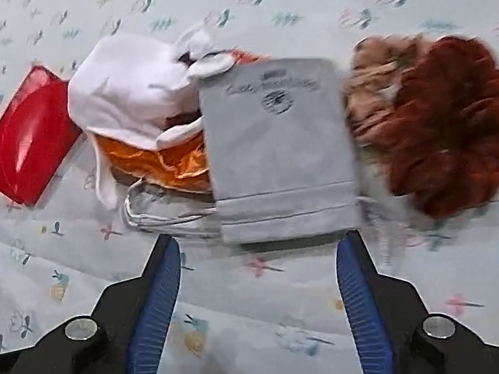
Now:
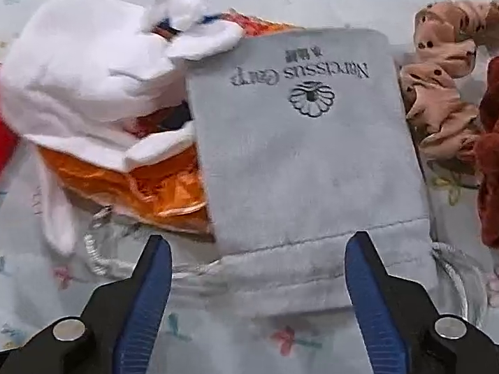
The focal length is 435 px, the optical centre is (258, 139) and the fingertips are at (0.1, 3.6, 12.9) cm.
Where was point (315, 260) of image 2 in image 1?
[277, 204]
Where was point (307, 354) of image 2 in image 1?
[274, 275]
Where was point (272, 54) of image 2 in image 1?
[253, 74]
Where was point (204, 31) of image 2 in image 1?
[209, 60]
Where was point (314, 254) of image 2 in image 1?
[276, 201]
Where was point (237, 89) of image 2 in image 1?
[230, 96]
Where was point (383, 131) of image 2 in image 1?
[326, 123]
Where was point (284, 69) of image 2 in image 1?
[261, 84]
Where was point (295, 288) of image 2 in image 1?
[263, 223]
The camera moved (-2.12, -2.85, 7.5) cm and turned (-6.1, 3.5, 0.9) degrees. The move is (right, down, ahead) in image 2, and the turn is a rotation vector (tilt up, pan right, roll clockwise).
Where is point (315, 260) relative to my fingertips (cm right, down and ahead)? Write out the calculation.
Match in image 1: (277, 204)
Lens distortion: small
Without the rotation = (277, 204) rotated by (6.1, -3.5, -0.9) degrees = (251, 157)
Disparity in y = 157 − 260 = -103 px
Pixels from centre = 157 − 139 = 18 px
Depth = (focal length × move down − pixels from centre × move ahead) / disparity = (435 × (-2.85) − 18 × 7.5) / (-103) = (-1239.75 − 135) / (-103) = -1374.75 / (-103) = 13.3 cm
Right of the camera ≈ 1.8 cm
Down from the camera ≈ 3.9 cm
From the fingertips = (right, down, depth) − fingertips = (1.8, 3.9, 13.3) − (0.1, 3.6, 12.9) = (1.7, 0.3, 0.4) cm
Would closing now pinch that exact spot? yes
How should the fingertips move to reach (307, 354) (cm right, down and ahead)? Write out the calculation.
Match in image 1: (274, 275)
Lens distortion: too large to triangulate
Depth ≈ 13.5 cm
Right of the camera ≈ 1.7 cm
Down from the camera ≈ 7.4 cm
From the fingertips = (right, down, depth) − fingertips = (1.7, 7.4, 13.5) − (0.1, 3.6, 12.9) = (1.6, 3.8, 0.6) cm
Would closing now pinch that exact spot? no
